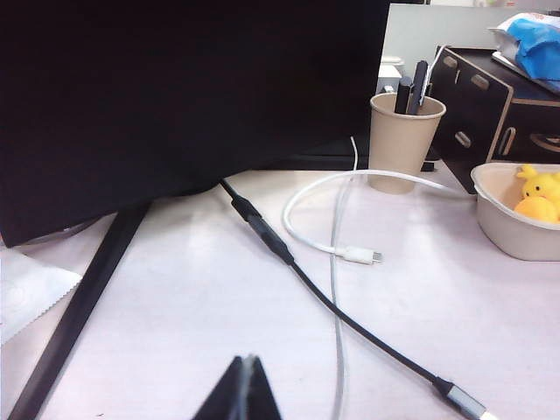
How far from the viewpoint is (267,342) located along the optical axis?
0.886ft

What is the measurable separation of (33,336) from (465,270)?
330 mm

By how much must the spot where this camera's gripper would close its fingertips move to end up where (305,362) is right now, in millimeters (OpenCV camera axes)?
(21, 60, 163)

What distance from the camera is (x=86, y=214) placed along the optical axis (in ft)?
0.97

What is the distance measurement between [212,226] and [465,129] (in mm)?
306

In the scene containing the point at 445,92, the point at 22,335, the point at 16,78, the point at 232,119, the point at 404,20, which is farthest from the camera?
the point at 404,20

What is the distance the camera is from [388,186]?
43.9 cm

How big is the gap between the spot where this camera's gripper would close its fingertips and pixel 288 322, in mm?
195

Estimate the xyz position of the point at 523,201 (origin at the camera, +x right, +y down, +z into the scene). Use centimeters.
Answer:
(21.4, -0.9, 36.1)

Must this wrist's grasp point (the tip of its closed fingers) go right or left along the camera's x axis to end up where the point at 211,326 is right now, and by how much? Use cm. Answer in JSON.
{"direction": "left", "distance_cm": 4.4}

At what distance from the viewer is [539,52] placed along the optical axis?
39.9cm

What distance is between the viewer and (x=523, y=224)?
0.33m

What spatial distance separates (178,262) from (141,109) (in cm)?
12.7

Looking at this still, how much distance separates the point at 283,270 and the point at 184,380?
0.385 feet

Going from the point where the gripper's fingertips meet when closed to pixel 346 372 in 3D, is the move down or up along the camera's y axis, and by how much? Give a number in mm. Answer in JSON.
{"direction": "down", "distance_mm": 64}

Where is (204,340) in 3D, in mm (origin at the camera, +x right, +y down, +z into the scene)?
(-56, 88, 270)

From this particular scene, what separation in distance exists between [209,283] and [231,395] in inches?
9.42

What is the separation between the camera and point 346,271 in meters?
0.33

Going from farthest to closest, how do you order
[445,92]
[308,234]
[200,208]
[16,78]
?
1. [445,92]
2. [200,208]
3. [308,234]
4. [16,78]

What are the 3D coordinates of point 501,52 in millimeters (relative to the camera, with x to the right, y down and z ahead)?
(261, -193, 486)

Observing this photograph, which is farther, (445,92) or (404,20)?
(404,20)

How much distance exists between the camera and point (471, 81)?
17.65 inches

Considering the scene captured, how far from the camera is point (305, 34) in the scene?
33.6 centimetres

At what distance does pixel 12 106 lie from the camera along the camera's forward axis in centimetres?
23.2

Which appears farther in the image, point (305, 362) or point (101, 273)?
point (101, 273)

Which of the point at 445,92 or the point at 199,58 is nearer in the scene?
the point at 199,58

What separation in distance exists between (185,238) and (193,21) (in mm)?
181
